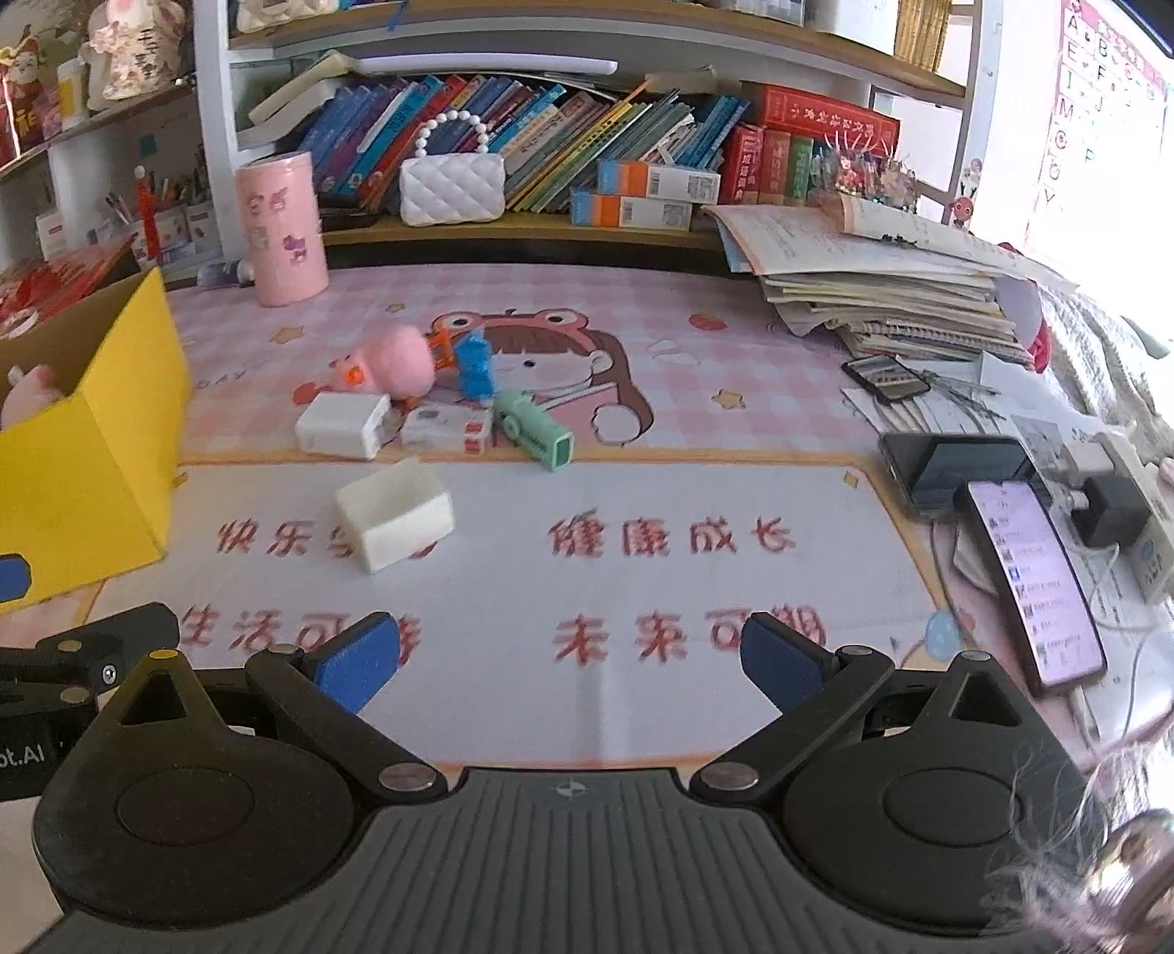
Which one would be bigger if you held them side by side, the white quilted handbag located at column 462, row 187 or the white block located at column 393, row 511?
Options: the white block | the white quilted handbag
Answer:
the white quilted handbag
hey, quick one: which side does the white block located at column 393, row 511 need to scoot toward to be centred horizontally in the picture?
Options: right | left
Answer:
right
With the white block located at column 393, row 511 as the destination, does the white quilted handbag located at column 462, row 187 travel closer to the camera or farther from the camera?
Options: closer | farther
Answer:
closer
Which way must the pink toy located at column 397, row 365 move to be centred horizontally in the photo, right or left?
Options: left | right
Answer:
right
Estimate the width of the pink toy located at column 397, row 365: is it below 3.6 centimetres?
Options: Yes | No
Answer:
No
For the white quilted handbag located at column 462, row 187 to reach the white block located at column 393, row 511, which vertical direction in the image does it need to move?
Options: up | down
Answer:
down
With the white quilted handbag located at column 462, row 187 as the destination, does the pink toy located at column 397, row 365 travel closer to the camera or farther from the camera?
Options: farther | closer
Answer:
farther
